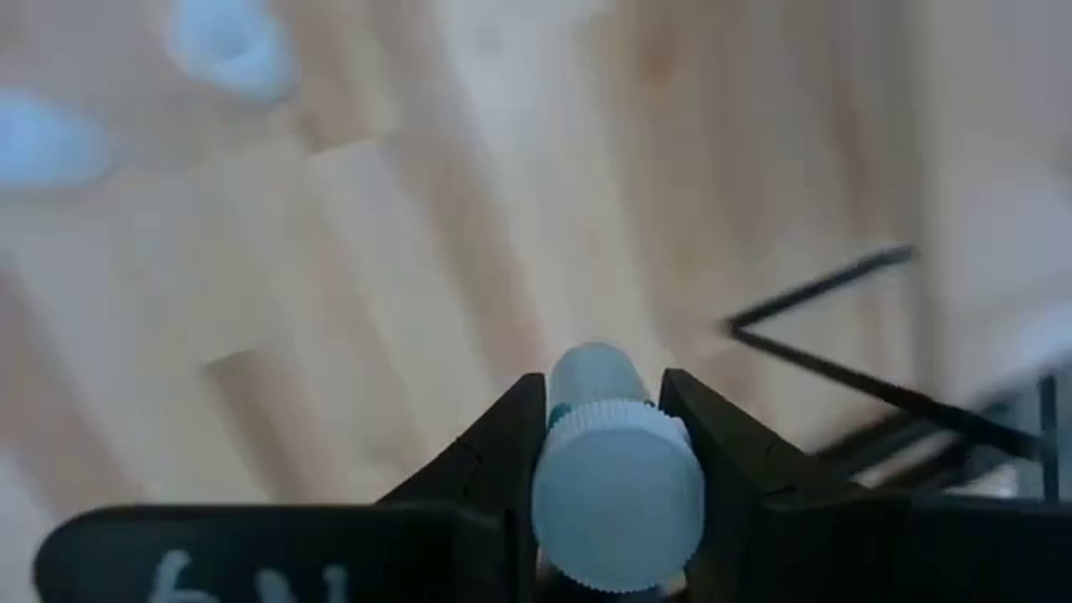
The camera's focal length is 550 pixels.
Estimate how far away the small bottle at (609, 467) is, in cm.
7.7
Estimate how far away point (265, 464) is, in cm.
28.7
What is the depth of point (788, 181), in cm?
35.3
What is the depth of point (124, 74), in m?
0.232
